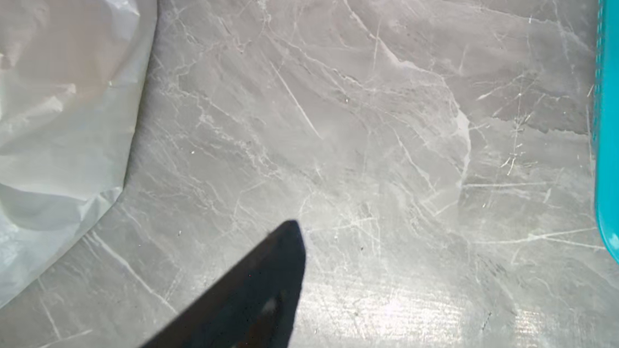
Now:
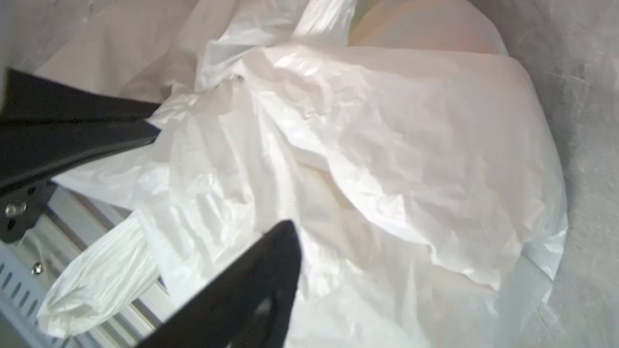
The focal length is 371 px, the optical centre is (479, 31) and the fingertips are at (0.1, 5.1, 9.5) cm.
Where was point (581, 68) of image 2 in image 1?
[365, 208]
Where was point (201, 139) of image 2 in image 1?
out of view
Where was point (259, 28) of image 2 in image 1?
out of view
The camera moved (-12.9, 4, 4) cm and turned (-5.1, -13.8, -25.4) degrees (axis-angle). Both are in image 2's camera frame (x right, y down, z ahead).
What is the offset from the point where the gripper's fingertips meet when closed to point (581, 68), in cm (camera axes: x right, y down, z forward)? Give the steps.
Match in image 1: (365, 208)
Lens distortion: small
Without the rotation = (365, 208) rotated by (5.1, 13.8, 25.4) degrees = (406, 120)
Shift in x = 406 - 581 = -175 px
Pixels from centre = 406 - 479 = -73 px
Depth = (focal length * move right - pixels from centre * move ahead) / shift = (371 * (-12.9) - (-73) * 4) / (-175) = (-4785.9 - (-292)) / (-175) = -4493.9 / (-175) = 25.7 cm
Right of the camera ~ 7.1 cm
Down from the camera ~ 2.4 cm
Offset = (right, down, depth) - fingertips = (7.1, 2.4, 25.7) - (0.1, 5.1, 9.5) = (7.0, -2.7, 16.2) cm
Would closing now pinch that exact spot? no
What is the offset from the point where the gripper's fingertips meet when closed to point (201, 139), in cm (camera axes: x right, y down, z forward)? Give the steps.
Match in image 1: out of view, so can't triangulate
Depth ~ 15.2 cm
Right of the camera ~ -11.4 cm
Down from the camera ~ 4.2 cm
Offset = (right, down, depth) - fingertips = (-11.4, 4.2, 15.2) - (0.1, 5.1, 9.5) = (-11.5, -0.9, 5.7) cm
Would closing now pinch that exact spot? no
